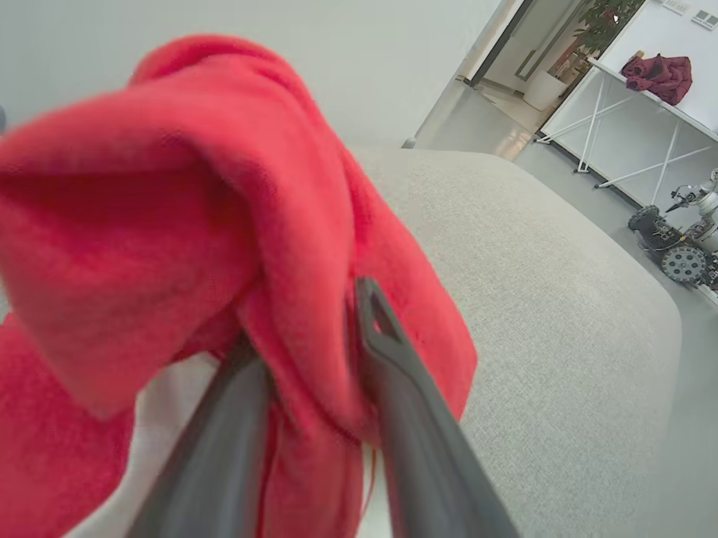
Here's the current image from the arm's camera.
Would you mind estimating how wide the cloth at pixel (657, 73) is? Best guess: 26.8 centimeters.
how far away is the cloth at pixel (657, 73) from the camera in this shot About 258.0 centimeters.
